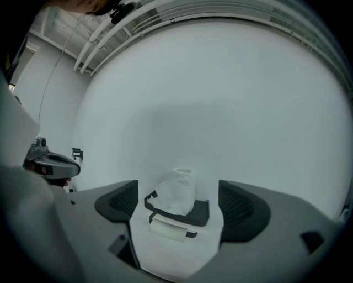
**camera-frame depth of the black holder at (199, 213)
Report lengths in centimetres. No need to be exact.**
16 centimetres

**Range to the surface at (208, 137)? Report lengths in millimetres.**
235 millimetres

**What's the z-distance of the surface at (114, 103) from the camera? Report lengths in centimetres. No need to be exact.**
44 centimetres

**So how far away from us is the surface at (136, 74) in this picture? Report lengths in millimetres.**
409 millimetres

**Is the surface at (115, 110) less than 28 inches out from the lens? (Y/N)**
Y

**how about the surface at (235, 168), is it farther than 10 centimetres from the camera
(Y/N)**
Y

